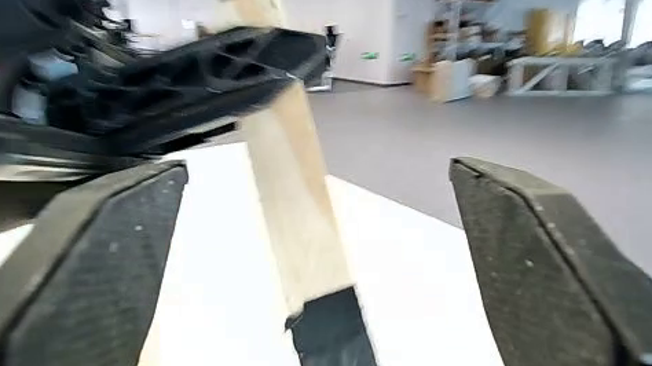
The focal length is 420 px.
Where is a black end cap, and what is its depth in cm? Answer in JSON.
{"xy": [330, 340], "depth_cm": 14.6}
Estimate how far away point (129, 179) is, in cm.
7.8
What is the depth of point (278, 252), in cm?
15.1
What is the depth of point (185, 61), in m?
0.133
